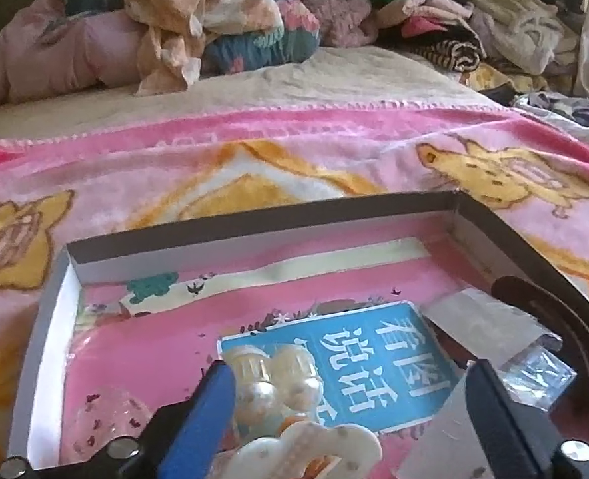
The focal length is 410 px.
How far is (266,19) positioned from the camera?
93.6 cm

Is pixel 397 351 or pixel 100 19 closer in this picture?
pixel 397 351

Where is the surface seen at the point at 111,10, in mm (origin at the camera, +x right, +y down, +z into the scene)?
(-557, -673, 987)

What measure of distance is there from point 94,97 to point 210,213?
77.6 centimetres

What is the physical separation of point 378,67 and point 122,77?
26.49 inches

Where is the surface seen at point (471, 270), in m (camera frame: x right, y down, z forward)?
(0.127, 0.022, 0.277)

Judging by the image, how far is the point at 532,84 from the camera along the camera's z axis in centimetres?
135.8

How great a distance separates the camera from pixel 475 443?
144 mm

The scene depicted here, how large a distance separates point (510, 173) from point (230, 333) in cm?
36.8

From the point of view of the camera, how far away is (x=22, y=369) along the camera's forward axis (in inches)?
6.31

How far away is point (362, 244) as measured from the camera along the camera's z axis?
299 millimetres

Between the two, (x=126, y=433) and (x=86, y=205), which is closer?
(x=126, y=433)

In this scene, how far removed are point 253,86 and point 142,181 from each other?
0.514m

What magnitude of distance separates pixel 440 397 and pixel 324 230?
0.482 feet

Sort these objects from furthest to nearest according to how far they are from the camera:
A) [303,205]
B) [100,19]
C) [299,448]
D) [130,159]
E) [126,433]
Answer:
[100,19] → [130,159] → [303,205] → [126,433] → [299,448]

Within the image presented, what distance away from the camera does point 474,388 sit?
9.7 cm

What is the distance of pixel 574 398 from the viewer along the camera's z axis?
164 mm

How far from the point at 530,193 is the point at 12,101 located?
1386 millimetres

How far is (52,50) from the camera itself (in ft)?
3.090

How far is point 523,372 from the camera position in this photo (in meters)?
0.166

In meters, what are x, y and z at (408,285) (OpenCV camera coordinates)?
(0.075, 0.030, 0.262)

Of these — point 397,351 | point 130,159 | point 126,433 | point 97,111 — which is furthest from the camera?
point 97,111

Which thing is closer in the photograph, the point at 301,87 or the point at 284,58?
the point at 301,87
